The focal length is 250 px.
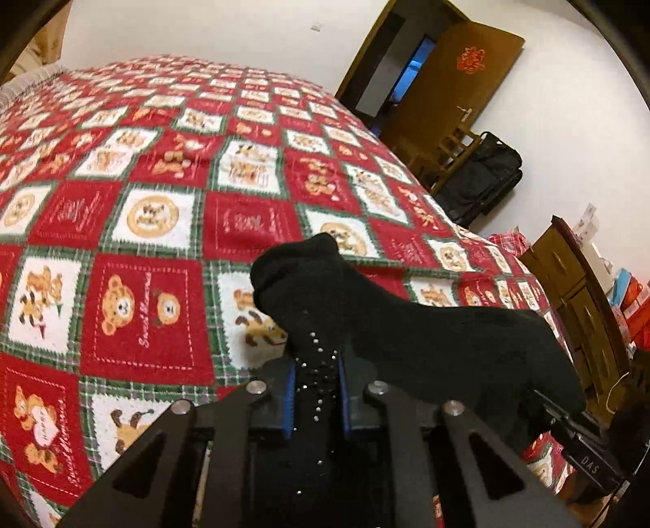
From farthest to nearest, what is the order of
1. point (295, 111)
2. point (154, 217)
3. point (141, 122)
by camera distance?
point (295, 111) > point (141, 122) > point (154, 217)

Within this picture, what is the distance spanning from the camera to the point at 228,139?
0.310 metres

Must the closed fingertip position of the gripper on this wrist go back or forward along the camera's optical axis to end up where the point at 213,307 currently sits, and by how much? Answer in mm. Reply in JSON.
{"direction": "forward", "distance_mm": 33}

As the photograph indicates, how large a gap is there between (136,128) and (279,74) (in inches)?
37.35

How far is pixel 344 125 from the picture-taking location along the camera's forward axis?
0.566 m

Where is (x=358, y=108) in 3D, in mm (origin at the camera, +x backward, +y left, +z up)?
(-3401, -678, 2801)

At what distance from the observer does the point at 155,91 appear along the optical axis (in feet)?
1.155

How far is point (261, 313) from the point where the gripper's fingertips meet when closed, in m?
0.062

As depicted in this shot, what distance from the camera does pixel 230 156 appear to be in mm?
280

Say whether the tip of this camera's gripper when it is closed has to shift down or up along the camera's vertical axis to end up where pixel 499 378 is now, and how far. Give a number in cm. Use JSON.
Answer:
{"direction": "down", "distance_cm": 4.2}

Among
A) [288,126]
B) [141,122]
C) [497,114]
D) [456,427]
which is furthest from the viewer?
[497,114]

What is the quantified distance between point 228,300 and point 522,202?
1.976m

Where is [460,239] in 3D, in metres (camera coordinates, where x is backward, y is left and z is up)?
(-0.385, -0.251, 0.066)

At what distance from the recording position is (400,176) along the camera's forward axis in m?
0.476

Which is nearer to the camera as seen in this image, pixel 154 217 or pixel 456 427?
pixel 456 427

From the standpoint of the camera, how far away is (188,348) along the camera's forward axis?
14.0cm

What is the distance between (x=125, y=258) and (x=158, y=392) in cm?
10.7

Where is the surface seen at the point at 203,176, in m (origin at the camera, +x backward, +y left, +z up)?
(-0.243, 0.129, 0.113)

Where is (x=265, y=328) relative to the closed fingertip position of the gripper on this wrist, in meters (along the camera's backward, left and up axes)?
(-0.041, 0.037, -0.002)

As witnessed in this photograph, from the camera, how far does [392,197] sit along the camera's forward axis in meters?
0.381

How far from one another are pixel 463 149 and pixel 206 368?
2247mm

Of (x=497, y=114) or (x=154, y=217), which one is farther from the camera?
(x=497, y=114)

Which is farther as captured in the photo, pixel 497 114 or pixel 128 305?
pixel 497 114

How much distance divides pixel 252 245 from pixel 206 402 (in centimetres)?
13.2

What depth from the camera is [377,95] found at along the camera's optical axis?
3.243 metres

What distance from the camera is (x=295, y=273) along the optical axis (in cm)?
10.9
